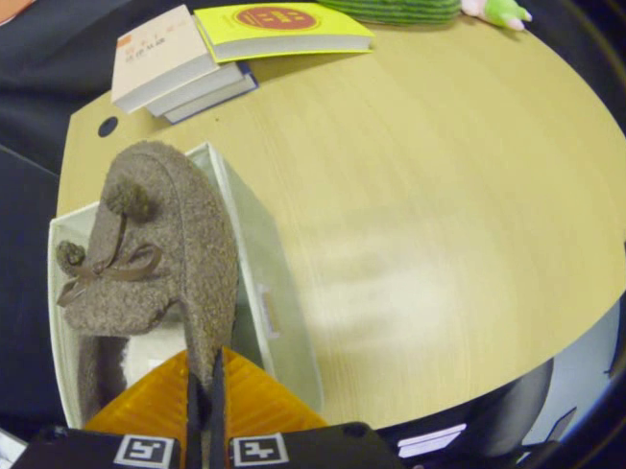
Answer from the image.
The distance from the camera to the surface at (x=349, y=321) exceeds that to the surface at (x=181, y=405) by 25.0 centimeters.
The distance from the surface at (x=181, y=405) to the desk at (x=443, y=213) is 34.3 centimeters.
When the surface at (x=203, y=126) and the desk at (x=443, y=213) are compared by camera distance, the farther is the surface at (x=203, y=126).
Between the surface at (x=79, y=145) and the surface at (x=220, y=75), the one that comes first in depth is the surface at (x=220, y=75).
